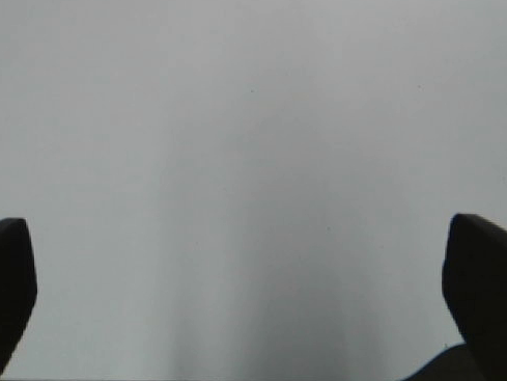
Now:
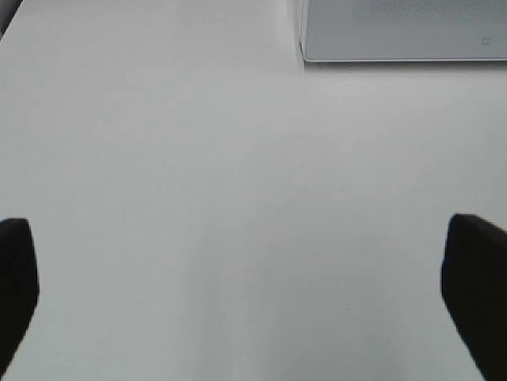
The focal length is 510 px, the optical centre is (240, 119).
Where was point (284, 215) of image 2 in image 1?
[264, 128]
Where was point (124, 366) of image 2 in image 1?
[97, 285]
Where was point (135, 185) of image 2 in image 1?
[101, 91]
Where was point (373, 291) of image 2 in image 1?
[354, 209]
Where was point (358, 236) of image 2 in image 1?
[341, 151]
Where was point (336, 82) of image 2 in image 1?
out of view
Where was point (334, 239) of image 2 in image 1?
[316, 154]
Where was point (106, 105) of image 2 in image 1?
out of view
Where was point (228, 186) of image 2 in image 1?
[204, 94]
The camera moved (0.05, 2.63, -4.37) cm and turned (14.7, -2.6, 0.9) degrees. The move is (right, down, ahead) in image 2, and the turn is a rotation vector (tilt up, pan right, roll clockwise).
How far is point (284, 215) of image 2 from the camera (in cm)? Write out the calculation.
Same point in image 1: (264, 128)
Lens distortion: small
Without the rotation = (264, 128) rotated by (-14.7, 2.6, -0.9) degrees = (290, 262)
Disparity in y = 262 - 215 = 47 px
Pixels from centre = 262 - 119 = 143 px
Depth = (focal length · move down - pixels from centre · move ahead) / disparity = (510 · 2.63 - 143 · (-4.37)) / 47 = (1341.3 - (-624.91)) / 47 = 1966.21 / 47 = 41.8 cm
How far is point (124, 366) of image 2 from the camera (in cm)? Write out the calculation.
Same point in image 1: (97, 285)
Lens distortion: small
Without the rotation = (97, 285) rotated by (-14.7, 2.6, -0.9) degrees = (109, 446)
Disparity in y = 446 - 366 = 80 px
Pixels from centre = 446 - 119 = 327 px
Depth = (focal length · move down - pixels from centre · move ahead) / disparity = (510 · 2.63 - 327 · (-4.37)) / 80 = (1341.3 - (-1428.99)) / 80 = 2770.29 / 80 = 34.6 cm
